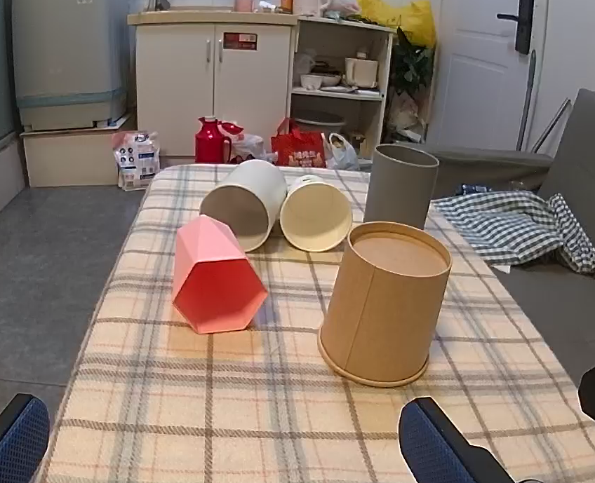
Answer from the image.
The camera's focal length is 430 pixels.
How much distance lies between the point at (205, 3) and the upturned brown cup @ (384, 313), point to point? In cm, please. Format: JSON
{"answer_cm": 222.0}
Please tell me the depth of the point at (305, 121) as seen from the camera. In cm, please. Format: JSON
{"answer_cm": 201.7}
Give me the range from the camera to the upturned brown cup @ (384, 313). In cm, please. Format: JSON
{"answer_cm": 26.6}
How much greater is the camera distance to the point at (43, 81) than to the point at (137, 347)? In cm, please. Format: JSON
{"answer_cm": 131.0}
